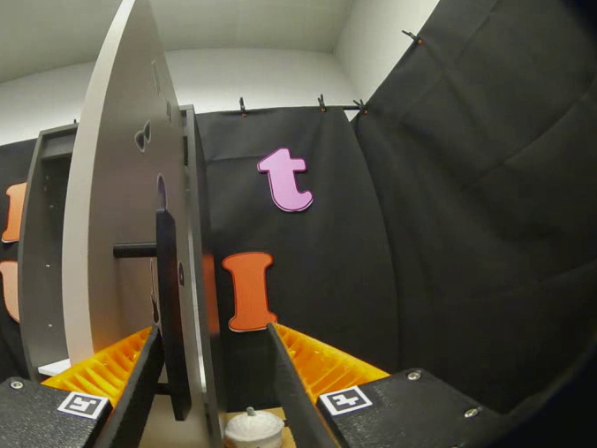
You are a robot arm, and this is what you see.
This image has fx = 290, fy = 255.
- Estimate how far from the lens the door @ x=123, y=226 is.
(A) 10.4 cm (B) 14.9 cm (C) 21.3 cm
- (B)
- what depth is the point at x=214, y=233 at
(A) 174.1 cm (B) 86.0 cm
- (B)
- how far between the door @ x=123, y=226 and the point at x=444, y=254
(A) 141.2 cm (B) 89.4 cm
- (B)
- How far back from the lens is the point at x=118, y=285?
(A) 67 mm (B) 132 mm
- (B)
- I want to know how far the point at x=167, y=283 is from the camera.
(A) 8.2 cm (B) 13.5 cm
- (B)
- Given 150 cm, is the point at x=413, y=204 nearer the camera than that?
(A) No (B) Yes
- (B)
